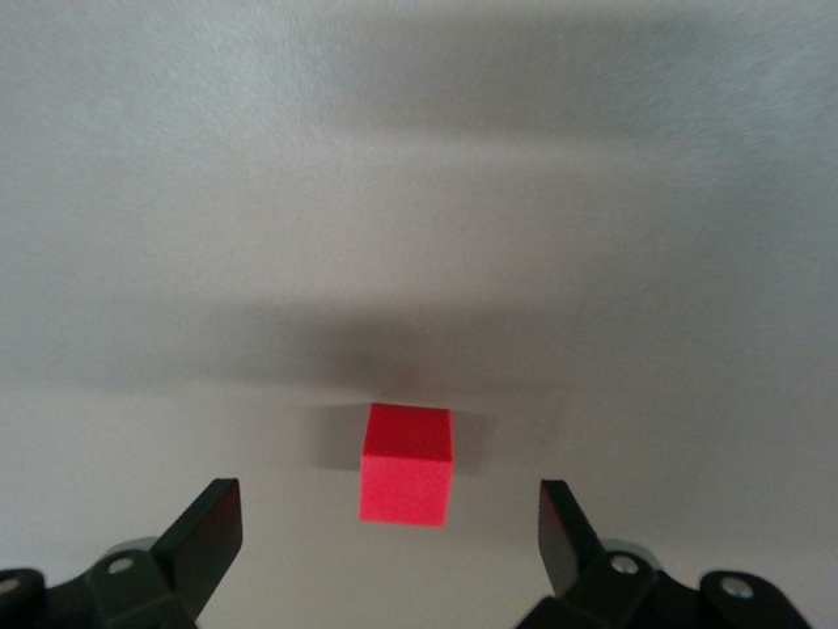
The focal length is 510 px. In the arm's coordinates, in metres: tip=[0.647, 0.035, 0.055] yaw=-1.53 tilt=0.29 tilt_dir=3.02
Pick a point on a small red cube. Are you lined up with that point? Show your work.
Small red cube: at (409, 444)
Where the gripper would land: (399, 453)
Offset right in the picture ≈ 0.003 m
Offset up in the picture ≈ 0.000 m
Picture right, in the arm's axes = (cos(yaw), sin(yaw)) = (cos(-1.53), sin(-1.53)) = (0.041, -0.999)
Picture up, in the arm's axes = (-sin(yaw), cos(yaw)) = (0.999, 0.041)
Move = offset right × picture right + offset up × picture up = 0.003 × (0.041, -0.999) + 0.000 × (0.999, 0.041) = (0.000, -0.003) m
Target = tip + move = (0.647, 0.035) + (0.000, -0.003) = (0.647, 0.032) m
Length of the move = √(0.000² + (-0.003)²) = 0.003 m
Lined up (within 0.02 m)? 0.003 < 0.02, so yes
